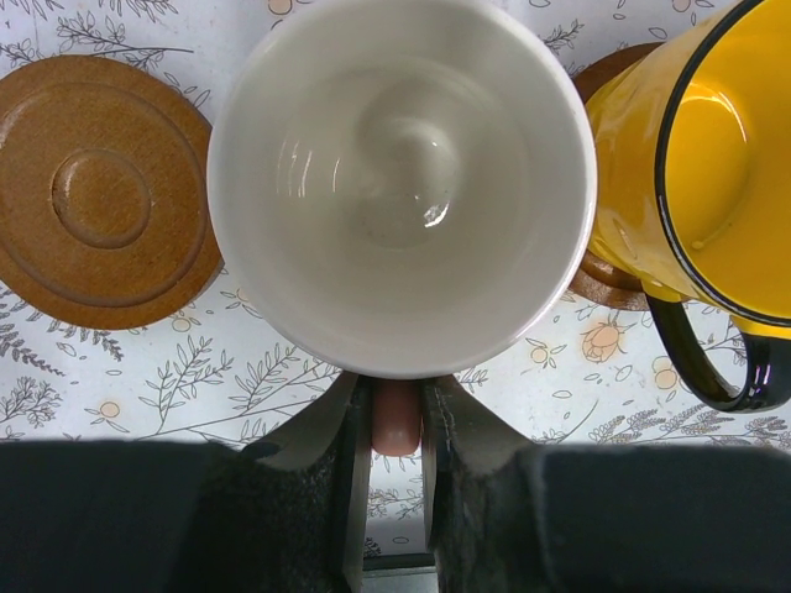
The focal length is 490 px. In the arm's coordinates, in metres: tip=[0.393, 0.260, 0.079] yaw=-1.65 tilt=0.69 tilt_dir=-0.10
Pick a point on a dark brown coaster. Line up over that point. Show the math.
Dark brown coaster: at (609, 278)
Going straight down, the gripper lands at: (397, 362)
Offset right in the picture ≈ 0.093 m
Offset up in the picture ≈ 0.016 m
Picture right, in the arm's axes = (cos(yaw), sin(yaw)) = (cos(-1.65), sin(-1.65)) = (-0.079, -0.997)
Picture up, in the arm's axes = (-sin(yaw), cos(yaw)) = (0.997, -0.079)
Move = offset right * picture right + offset up * picture up = 0.093 * (-0.079, -0.997) + 0.016 * (0.997, -0.079) = (0.009, -0.094) m
Goal = tip + move = (0.393, 0.260) + (0.009, -0.094) = (0.402, 0.166) m
Length of the move = sqrt(0.009^2 + (-0.094)^2) = 0.094 m
Lined up before the move (within 0.02 m)? 0.094 >= 0.02, so no
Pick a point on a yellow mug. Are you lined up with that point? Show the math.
Yellow mug: at (705, 150)
Going straight down, the gripper lands at: (397, 362)
Offset right in the picture ≈ 0.125 m
Offset up in the picture ≈ 0.070 m
Picture right, in the arm's axes = (cos(yaw), sin(yaw)) = (cos(-1.65), sin(-1.65)) = (-0.079, -0.997)
Picture up, in the arm's axes = (-sin(yaw), cos(yaw)) = (0.997, -0.079)
Move = offset right * picture right + offset up * picture up = 0.125 * (-0.079, -0.997) + 0.070 * (0.997, -0.079) = (0.060, -0.130) m
Goal = tip + move = (0.393, 0.260) + (0.060, -0.130) = (0.453, 0.130) m
Length of the move = sqrt(0.060^2 + (-0.130)^2) = 0.143 m
Lined up (within 0.02 m)? 0.143 >= 0.02, so no
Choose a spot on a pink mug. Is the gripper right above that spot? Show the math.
Pink mug: at (396, 187)
Going straight down, the gripper lands at: (397, 362)
Offset right in the picture ≈ 0.000 m
Offset up in the picture ≈ 0.053 m
Picture right, in the arm's axes = (cos(yaw), sin(yaw)) = (cos(-1.65), sin(-1.65)) = (-0.079, -0.997)
Picture up, in the arm's axes = (-sin(yaw), cos(yaw)) = (0.997, -0.079)
Move = offset right * picture right + offset up * picture up = 0.000 * (-0.079, -0.997) + 0.053 * (0.997, -0.079) = (0.053, -0.004) m
Goal = tip + move = (0.393, 0.260) + (0.053, -0.004) = (0.446, 0.256) m
Length of the move = sqrt(0.053^2 + (-0.004)^2) = 0.053 m
Lined up (within 0.02 m)? 0.053 >= 0.02, so no
